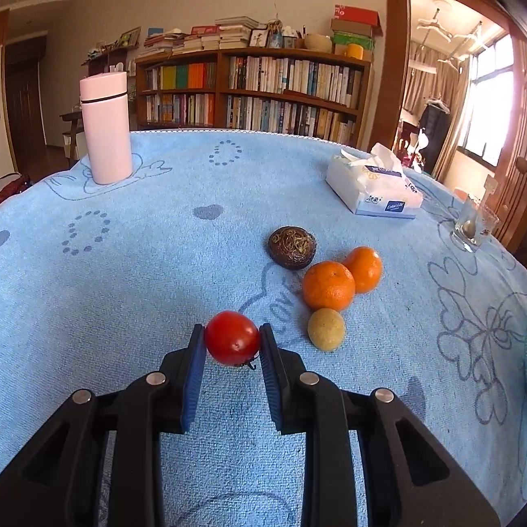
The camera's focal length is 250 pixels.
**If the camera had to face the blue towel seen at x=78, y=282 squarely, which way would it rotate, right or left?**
left

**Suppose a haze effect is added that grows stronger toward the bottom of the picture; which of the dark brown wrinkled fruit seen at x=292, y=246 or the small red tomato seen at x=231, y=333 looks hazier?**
the small red tomato

